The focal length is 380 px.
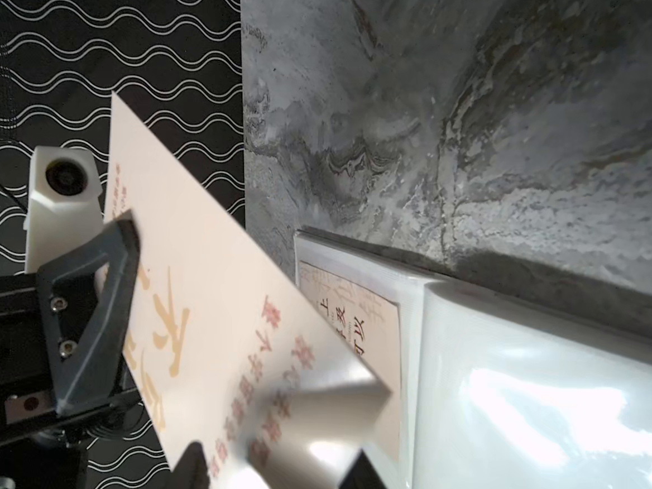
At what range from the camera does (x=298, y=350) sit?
77 millimetres

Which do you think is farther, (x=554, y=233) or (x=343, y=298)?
(x=343, y=298)

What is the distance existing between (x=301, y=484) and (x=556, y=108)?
0.500 feet

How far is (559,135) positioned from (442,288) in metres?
0.07

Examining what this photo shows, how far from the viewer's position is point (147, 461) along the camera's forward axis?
57.7cm

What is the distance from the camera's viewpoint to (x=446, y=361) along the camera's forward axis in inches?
7.00

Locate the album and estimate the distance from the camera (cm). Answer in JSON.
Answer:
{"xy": [566, 445], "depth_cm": 13.9}

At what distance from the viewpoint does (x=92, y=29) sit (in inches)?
18.13

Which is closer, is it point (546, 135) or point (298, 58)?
point (546, 135)

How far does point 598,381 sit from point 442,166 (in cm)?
11.2

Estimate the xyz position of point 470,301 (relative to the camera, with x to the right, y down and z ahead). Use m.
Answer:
(0.060, 0.023, 0.170)

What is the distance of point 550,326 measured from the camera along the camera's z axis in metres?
0.15

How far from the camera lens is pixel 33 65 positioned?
1.421 ft

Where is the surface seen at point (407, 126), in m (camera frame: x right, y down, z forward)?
(0.045, -0.064, 0.227)

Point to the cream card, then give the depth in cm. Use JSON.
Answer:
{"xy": [219, 301], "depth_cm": 9.7}

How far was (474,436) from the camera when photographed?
6.69 inches

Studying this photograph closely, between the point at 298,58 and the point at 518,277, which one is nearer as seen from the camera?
the point at 518,277

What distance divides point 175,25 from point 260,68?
186 mm

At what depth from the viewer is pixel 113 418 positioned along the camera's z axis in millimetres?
195
